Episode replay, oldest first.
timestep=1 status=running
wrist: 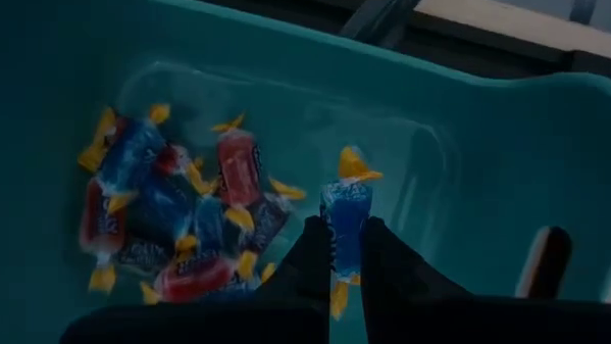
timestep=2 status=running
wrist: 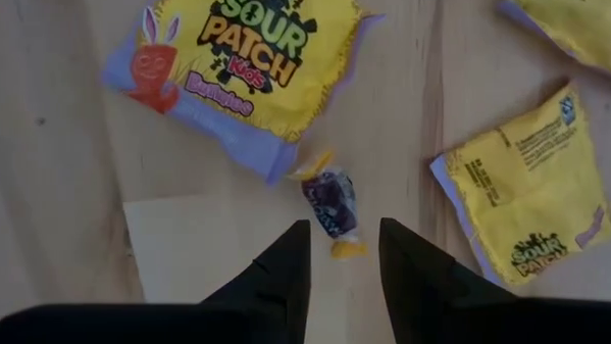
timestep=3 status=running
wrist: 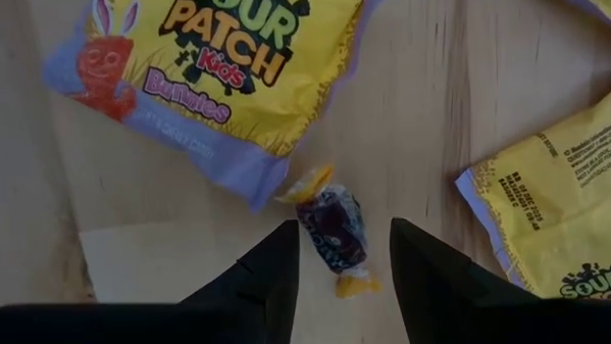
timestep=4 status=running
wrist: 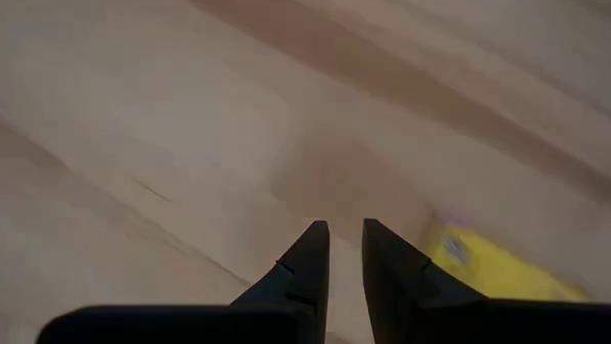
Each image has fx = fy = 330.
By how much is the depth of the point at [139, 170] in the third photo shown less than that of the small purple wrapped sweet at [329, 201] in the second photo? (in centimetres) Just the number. 2.5
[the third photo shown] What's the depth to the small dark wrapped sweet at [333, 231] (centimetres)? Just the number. 10.7
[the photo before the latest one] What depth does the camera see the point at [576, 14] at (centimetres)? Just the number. 10.8
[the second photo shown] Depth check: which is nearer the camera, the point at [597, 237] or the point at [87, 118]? point at [87, 118]
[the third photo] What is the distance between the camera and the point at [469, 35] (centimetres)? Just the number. 10.8
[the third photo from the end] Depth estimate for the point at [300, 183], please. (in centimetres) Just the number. 14.1
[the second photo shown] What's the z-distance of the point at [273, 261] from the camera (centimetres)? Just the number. 7.4
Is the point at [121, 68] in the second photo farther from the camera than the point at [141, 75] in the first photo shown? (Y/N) N.
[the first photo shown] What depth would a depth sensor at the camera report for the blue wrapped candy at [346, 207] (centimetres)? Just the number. 10.3
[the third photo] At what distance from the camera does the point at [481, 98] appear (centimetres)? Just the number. 11.3
